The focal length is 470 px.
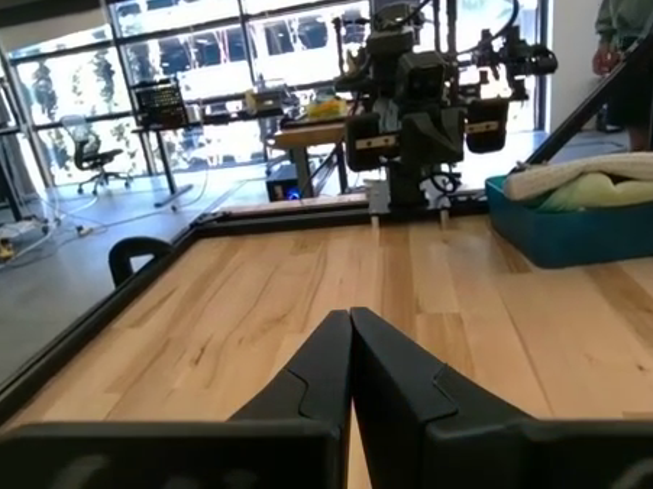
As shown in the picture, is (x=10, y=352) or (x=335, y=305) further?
(x=10, y=352)

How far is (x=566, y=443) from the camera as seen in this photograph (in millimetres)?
36

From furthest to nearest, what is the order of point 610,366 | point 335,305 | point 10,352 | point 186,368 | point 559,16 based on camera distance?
1. point 559,16
2. point 10,352
3. point 335,305
4. point 186,368
5. point 610,366

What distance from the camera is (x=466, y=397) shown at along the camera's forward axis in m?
0.065

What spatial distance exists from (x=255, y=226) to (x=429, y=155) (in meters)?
0.382

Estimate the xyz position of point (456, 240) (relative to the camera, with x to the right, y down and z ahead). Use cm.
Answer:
(17.8, -0.5, 65.4)

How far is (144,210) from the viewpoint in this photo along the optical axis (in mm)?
4224

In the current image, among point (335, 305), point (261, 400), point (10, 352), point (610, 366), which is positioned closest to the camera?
point (261, 400)

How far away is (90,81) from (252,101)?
177.7cm

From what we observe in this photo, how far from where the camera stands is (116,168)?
4.746m

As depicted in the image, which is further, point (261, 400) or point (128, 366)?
point (128, 366)

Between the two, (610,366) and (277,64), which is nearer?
(610,366)

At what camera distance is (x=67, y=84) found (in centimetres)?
445.6

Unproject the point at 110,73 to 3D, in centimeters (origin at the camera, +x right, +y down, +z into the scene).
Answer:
(-208.6, -165.7, 441.0)

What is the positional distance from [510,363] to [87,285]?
3.162 meters

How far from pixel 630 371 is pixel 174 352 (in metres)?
0.402

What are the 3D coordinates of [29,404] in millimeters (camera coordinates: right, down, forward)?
(-276, 149, 417)

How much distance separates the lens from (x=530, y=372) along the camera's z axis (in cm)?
37.9

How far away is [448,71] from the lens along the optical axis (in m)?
0.534

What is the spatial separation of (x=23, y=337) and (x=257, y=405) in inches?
114.30

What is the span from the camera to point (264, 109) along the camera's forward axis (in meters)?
3.890

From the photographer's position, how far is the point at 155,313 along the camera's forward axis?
56.3 cm

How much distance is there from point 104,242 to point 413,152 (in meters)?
3.910
